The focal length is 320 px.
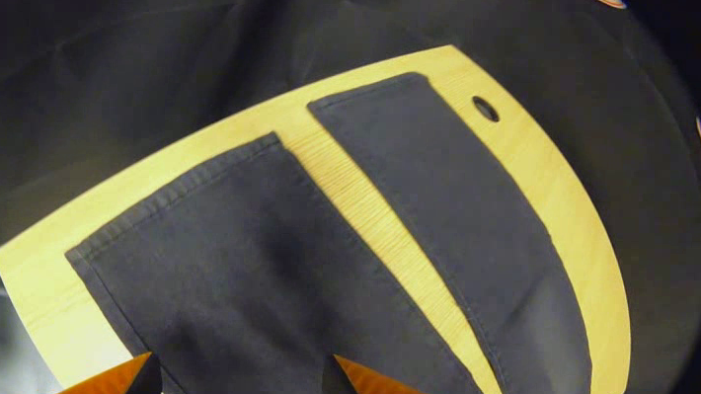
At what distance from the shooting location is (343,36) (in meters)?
0.771

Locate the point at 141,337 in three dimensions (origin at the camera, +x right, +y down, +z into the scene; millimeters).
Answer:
(-129, 103, 151)

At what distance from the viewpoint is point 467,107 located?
43.8cm

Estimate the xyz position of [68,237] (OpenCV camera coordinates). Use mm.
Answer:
(-200, 29, 159)

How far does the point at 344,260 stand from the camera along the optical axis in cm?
23.5

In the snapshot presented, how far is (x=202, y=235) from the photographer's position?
200mm

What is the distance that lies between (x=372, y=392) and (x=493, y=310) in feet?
0.737

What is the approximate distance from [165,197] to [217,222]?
4.6cm

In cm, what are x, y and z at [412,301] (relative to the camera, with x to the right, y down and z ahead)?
(5.5, 9.2, 24.3)

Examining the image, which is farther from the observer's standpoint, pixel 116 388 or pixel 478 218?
pixel 478 218

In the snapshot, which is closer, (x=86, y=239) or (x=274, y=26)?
(x=86, y=239)

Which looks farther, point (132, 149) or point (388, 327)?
point (132, 149)

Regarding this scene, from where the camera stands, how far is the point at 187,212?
0.665 feet

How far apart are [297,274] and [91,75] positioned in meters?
0.595

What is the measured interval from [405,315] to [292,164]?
6.51 inches

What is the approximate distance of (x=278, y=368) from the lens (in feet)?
0.582

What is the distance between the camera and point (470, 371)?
0.235 metres

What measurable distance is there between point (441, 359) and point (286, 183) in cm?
21.2

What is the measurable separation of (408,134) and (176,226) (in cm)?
25.6

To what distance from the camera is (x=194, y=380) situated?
151mm

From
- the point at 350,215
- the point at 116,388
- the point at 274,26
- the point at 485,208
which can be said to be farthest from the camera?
the point at 274,26

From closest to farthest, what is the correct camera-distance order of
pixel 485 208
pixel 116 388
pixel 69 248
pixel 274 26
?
pixel 116 388 < pixel 69 248 < pixel 485 208 < pixel 274 26

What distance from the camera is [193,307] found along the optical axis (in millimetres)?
174
